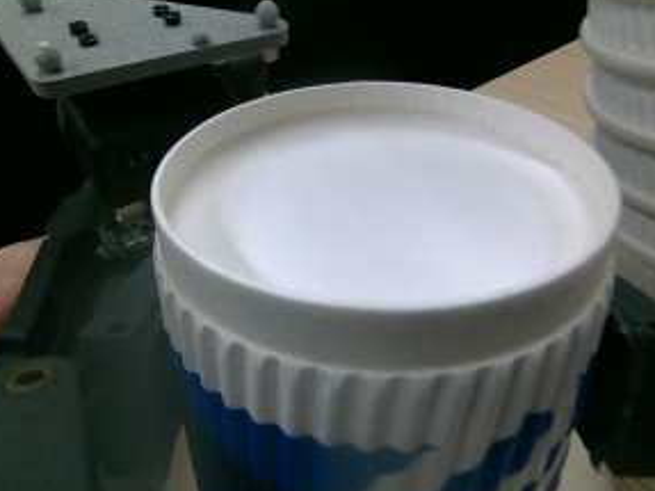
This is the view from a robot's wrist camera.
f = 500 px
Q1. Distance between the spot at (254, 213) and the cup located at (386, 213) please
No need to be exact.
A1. Just about 0.02 meters.

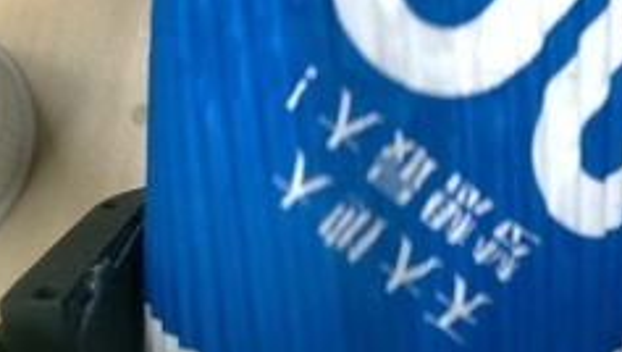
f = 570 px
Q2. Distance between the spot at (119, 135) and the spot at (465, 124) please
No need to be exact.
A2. Just about 0.13 meters.

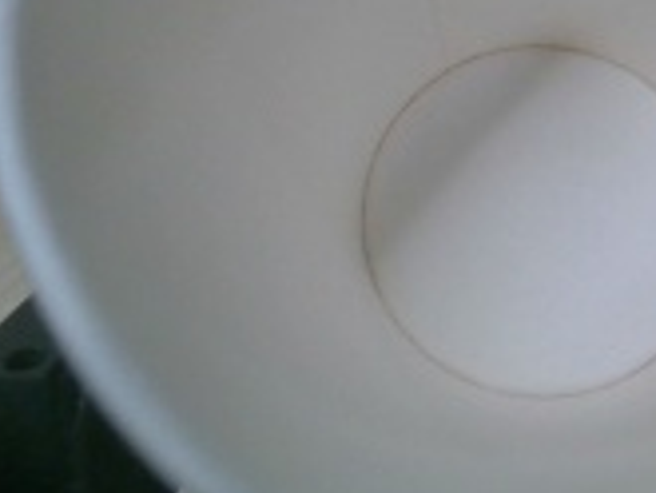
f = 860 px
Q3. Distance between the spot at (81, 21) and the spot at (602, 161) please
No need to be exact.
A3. Just about 0.09 meters.

